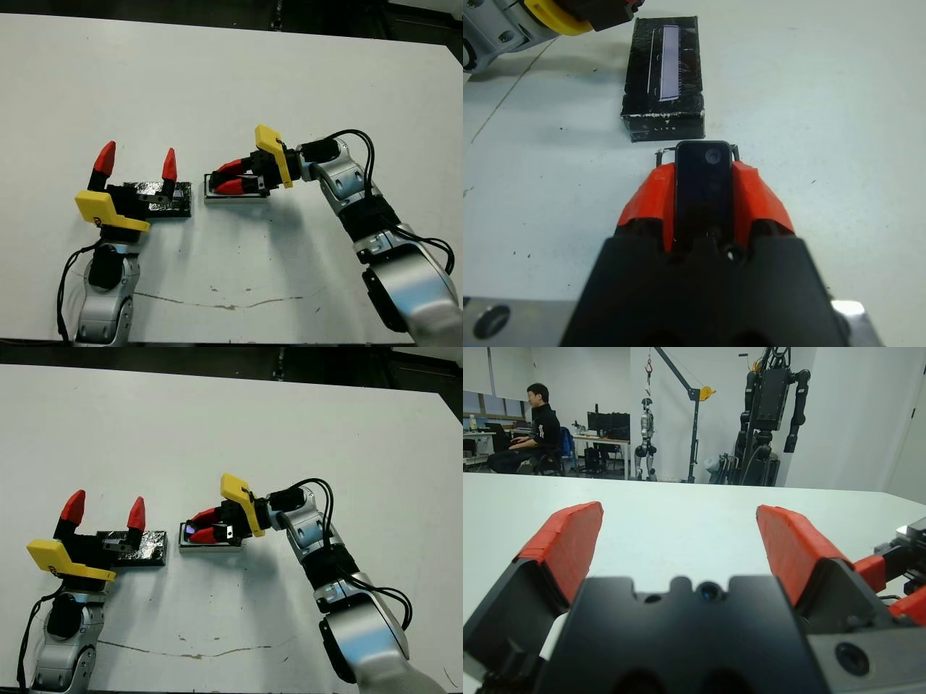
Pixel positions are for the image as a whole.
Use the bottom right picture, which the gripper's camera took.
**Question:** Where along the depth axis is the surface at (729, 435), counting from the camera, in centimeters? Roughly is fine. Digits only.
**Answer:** 256

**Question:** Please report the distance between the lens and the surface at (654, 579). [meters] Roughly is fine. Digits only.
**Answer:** 0.23

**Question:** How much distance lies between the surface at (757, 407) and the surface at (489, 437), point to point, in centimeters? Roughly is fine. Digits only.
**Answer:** 341

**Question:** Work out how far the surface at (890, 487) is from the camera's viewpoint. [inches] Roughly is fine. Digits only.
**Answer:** 92

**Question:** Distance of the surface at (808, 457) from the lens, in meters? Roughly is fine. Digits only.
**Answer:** 2.23

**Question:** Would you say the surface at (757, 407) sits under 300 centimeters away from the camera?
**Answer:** yes

